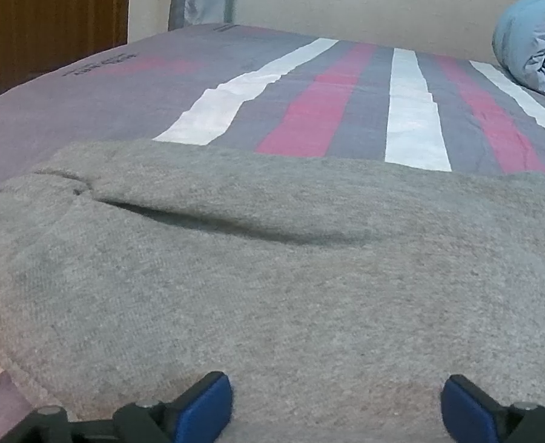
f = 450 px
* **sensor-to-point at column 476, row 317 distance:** 16.4 centimeters
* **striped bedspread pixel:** column 343, row 99
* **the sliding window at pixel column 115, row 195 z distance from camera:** Not in view
